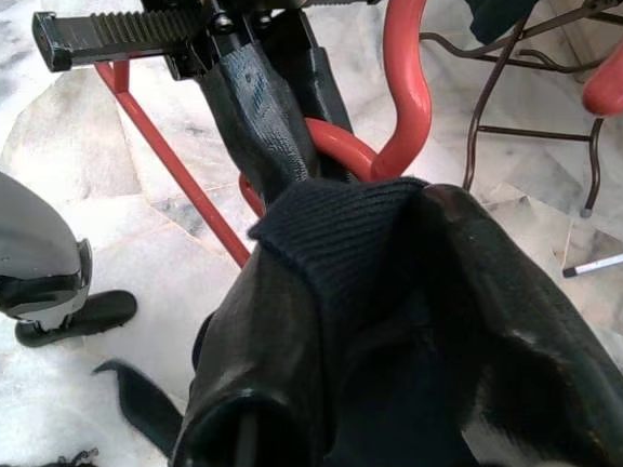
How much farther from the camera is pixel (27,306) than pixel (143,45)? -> 34.6 centimeters
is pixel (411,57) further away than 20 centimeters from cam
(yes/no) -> no
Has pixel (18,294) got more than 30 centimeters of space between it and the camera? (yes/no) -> yes
